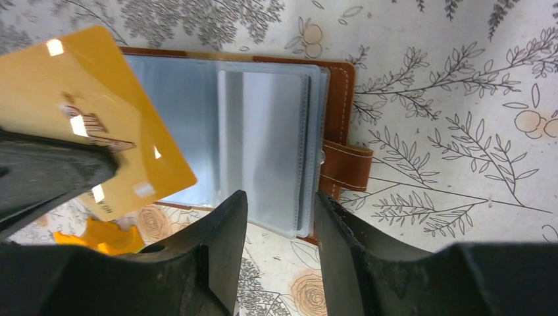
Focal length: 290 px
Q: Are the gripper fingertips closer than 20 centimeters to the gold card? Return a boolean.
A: true
